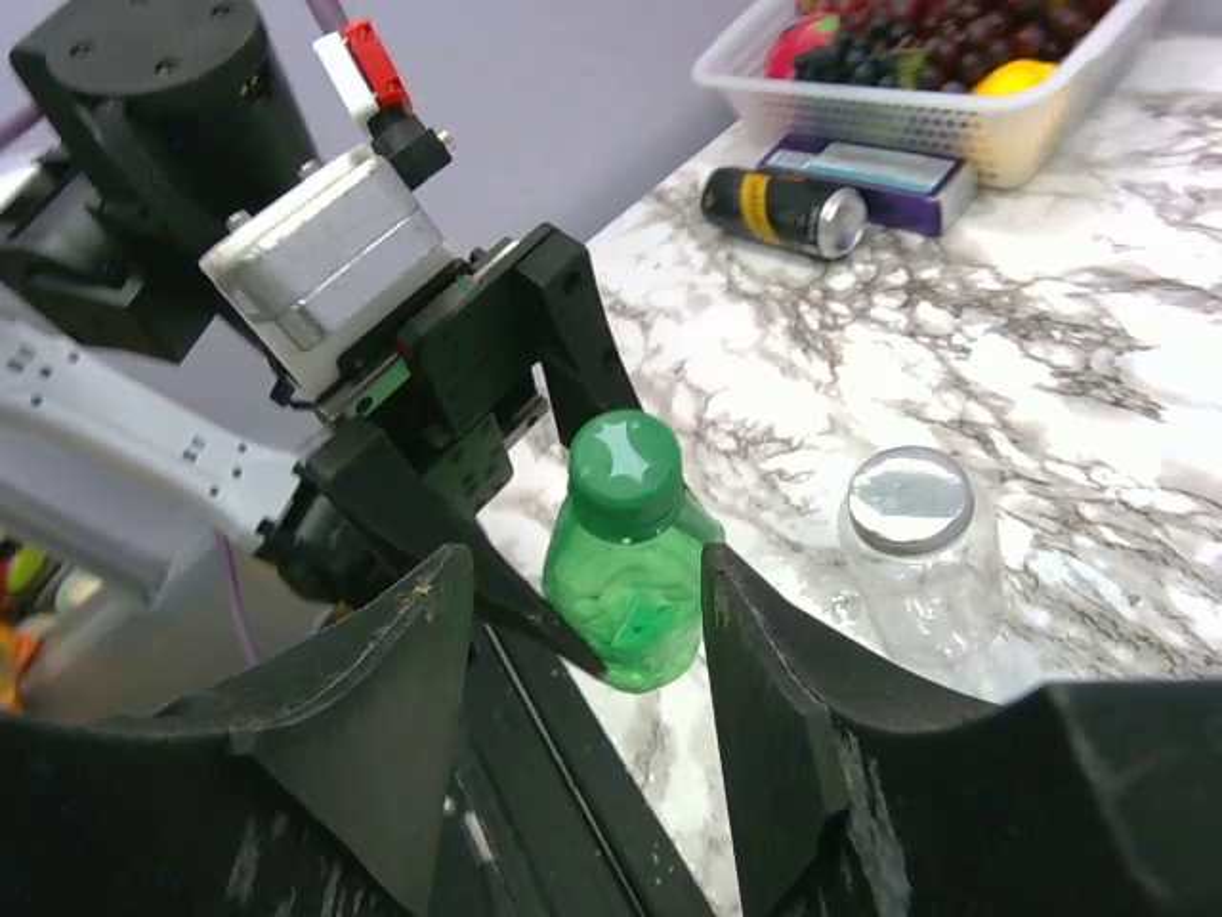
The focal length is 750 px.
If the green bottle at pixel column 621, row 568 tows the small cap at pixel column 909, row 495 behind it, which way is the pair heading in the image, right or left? left
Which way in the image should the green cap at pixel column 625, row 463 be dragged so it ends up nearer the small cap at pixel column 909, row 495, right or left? right
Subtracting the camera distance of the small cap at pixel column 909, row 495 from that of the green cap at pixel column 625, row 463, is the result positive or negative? negative
